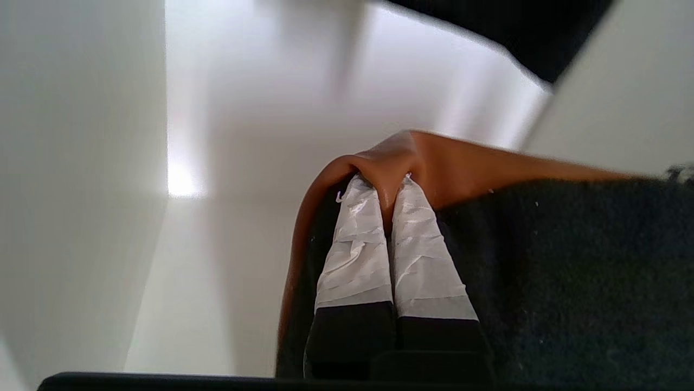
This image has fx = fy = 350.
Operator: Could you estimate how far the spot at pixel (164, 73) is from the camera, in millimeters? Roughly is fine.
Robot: 579 millimetres
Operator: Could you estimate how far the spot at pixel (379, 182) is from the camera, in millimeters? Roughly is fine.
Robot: 119 millimetres
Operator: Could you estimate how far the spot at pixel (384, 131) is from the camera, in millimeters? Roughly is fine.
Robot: 715 millimetres
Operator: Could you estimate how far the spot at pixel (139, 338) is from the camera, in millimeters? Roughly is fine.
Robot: 466 millimetres
